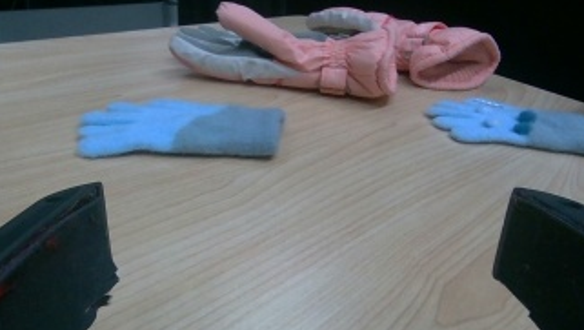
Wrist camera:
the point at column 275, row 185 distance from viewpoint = 0.232 metres
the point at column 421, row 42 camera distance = 0.407 metres
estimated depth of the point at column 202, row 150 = 0.247 metres
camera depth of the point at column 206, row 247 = 0.181 metres
